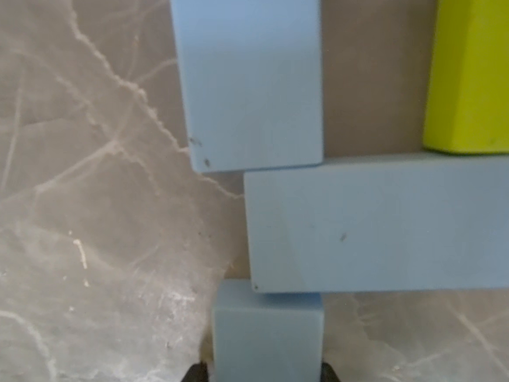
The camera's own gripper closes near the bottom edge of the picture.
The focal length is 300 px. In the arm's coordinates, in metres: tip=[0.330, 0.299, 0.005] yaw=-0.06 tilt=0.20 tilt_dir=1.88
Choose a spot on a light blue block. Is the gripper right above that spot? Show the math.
Light blue block: pixel (269, 357)
Where the gripper would land: (255, 380)
Gap right in the image ≈ 0.004 m
Gap up in the image ≈ 0.020 m
Image right, in the arm's axes = (cos(yaw), sin(yaw)) = (cos(-0.06), sin(-0.06)) = (0.998, -0.060)
Image up, in the arm's axes = (-sin(yaw), cos(yaw)) = (0.060, 0.998)
Move = gap right × image right + gap up × image up = 0.004 × (0.998, -0.060) + 0.020 × (0.060, 0.998) = (0.005, 0.020) m
New position = tip + move = (0.330, 0.299) + (0.005, 0.020) = (0.335, 0.319) m
Distance to move = √(0.005² + 0.020²) = 0.021 m
Lined up (within 0.02 m)? 0.021 ≥ 0.02, so no
